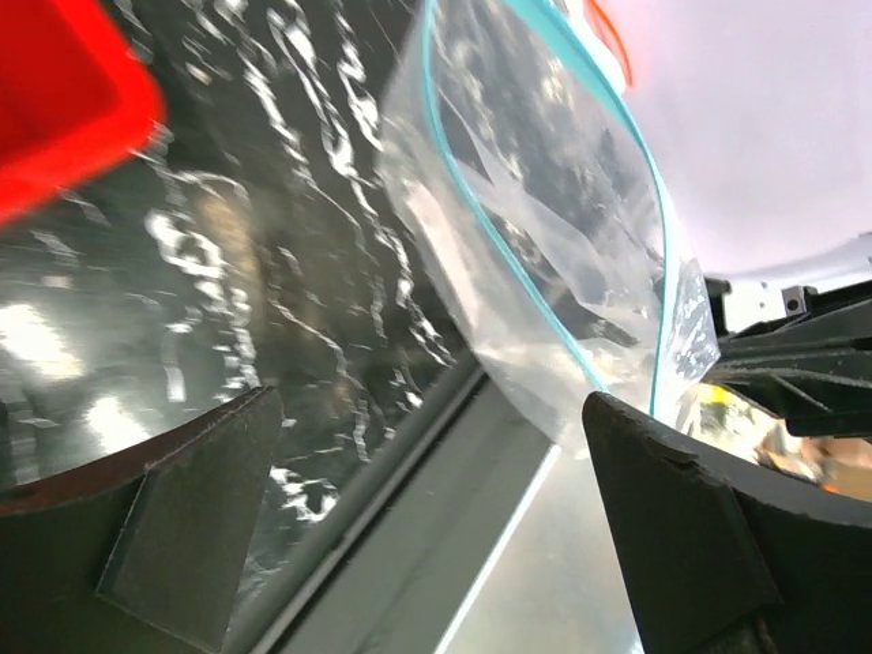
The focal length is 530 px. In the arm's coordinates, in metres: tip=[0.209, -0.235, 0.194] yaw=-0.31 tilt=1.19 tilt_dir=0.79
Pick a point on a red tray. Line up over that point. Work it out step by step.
Red tray: pixel (79, 102)
Spot straight below the gripper: (167, 393)
Gap right in the image ~ -0.061 m
Gap up in the image ~ 0.112 m
Image right, in the arm's axes = (cos(yaw), sin(yaw)) = (cos(-0.31), sin(-0.31)) = (0.952, -0.305)
Image up, in the arm's axes = (-sin(yaw), cos(yaw)) = (0.305, 0.952)
Move = gap right * image right + gap up * image up = -0.061 * (0.952, -0.305) + 0.112 * (0.305, 0.952) = (-0.024, 0.125) m
New position = tip + move = (0.209, -0.235) + (-0.024, 0.125) = (0.185, -0.110) m
Length of the move = sqrt((-0.024)**2 + 0.125**2) = 0.127 m
Already lined up (within 0.02 m)? 0.127 >= 0.02, so no
